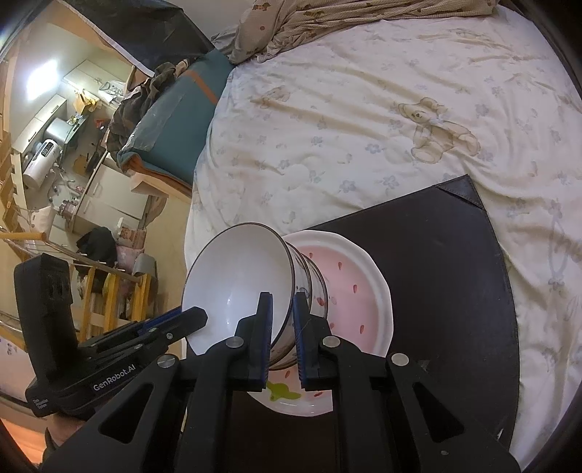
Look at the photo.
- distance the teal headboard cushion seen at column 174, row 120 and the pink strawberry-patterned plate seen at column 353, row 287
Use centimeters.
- 61.8 cm
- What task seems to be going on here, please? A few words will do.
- Handling dishes on a bed
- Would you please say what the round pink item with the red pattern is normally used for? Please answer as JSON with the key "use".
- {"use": "serving or holding food"}
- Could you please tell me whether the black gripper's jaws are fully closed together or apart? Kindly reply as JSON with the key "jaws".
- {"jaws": "apart"}
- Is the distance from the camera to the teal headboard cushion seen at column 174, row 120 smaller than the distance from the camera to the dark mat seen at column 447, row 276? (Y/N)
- N
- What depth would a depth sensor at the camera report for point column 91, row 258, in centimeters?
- 147.6 cm
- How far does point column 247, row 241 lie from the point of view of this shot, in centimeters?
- 17.3 cm
